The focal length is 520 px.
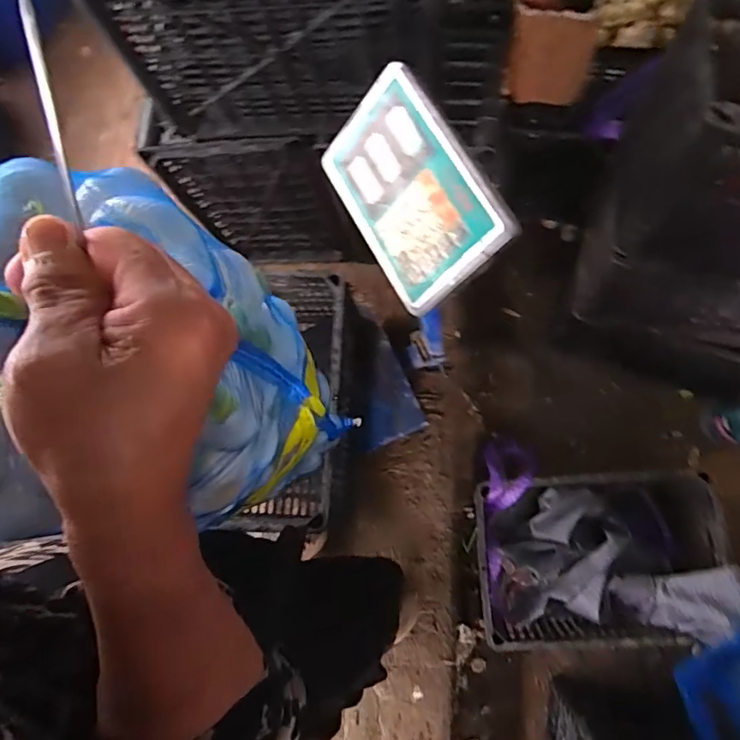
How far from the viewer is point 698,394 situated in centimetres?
120.7

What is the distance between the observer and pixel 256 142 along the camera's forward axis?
85.6cm

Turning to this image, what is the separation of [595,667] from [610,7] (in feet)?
5.228

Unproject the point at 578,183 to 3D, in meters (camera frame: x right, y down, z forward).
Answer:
(0.481, -0.429, 1.186)

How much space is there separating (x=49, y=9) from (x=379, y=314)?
1.260 metres

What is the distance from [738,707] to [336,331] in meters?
0.906

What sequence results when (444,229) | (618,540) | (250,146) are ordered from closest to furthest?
(444,229) → (250,146) → (618,540)

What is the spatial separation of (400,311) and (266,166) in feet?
1.376

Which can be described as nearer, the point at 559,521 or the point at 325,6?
the point at 325,6

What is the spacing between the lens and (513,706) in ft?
3.694

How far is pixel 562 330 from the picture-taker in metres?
1.297

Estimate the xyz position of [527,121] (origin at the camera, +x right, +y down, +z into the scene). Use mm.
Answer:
(329, -520, 1081)

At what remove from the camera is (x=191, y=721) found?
0.671ft

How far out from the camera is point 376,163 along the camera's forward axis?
595 millimetres

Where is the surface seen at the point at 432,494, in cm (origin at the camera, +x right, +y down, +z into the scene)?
(13.7, 26.8, 112.1)

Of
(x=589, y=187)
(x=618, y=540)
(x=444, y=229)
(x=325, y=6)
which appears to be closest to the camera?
(x=444, y=229)

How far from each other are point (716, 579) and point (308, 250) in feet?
3.536

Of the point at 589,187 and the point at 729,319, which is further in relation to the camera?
the point at 589,187

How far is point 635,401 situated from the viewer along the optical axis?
4.094ft

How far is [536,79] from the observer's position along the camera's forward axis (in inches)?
37.14

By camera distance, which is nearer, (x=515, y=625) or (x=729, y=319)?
(x=729, y=319)

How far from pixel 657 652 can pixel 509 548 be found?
39.1cm

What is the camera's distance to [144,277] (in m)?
0.165
